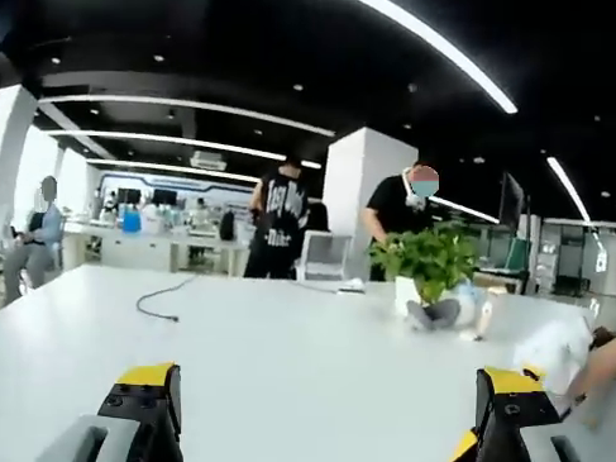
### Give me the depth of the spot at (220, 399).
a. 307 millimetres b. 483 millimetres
a.

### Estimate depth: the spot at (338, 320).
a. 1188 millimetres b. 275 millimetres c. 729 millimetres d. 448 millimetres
c.

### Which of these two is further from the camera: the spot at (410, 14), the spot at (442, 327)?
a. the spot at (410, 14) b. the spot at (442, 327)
a.

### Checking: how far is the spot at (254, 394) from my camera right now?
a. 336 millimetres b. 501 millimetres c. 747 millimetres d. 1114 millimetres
a.

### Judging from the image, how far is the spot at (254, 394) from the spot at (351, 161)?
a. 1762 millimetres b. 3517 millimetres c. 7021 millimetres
b.

